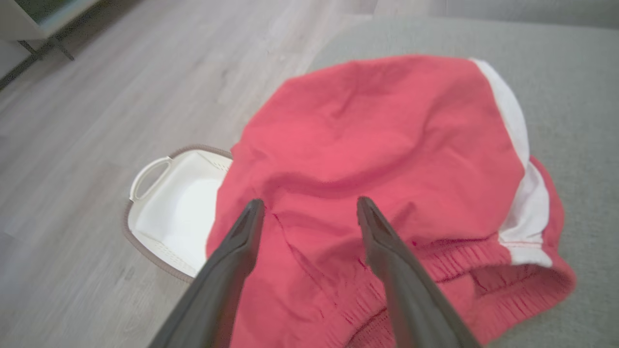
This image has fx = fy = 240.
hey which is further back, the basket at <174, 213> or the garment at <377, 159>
basket
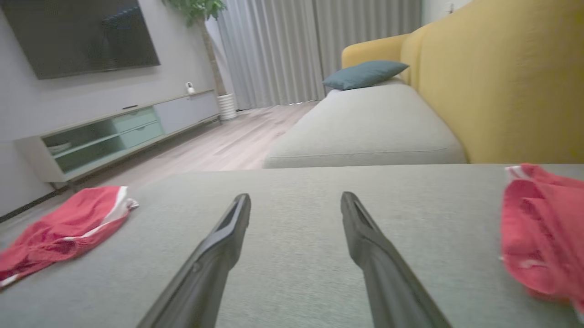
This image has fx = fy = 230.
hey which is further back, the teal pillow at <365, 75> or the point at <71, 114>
point at <71, 114>
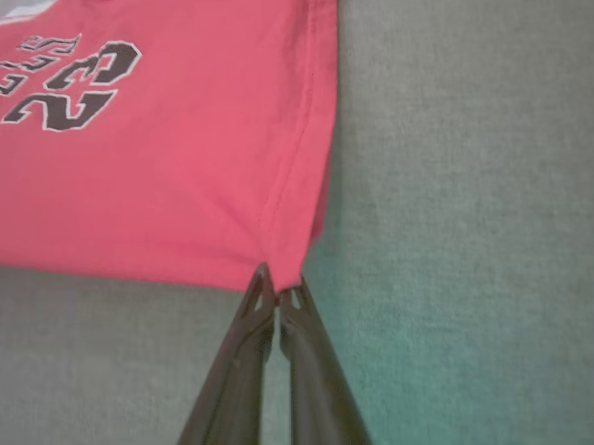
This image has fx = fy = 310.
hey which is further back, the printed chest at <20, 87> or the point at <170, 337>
printed chest at <20, 87>
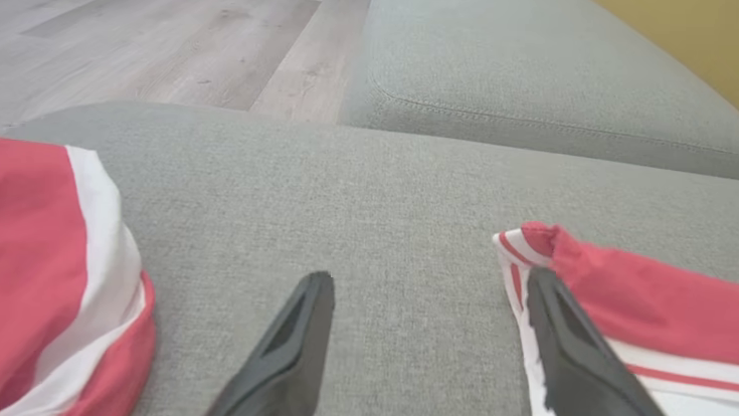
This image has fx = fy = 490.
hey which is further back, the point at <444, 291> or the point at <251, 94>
point at <251, 94>
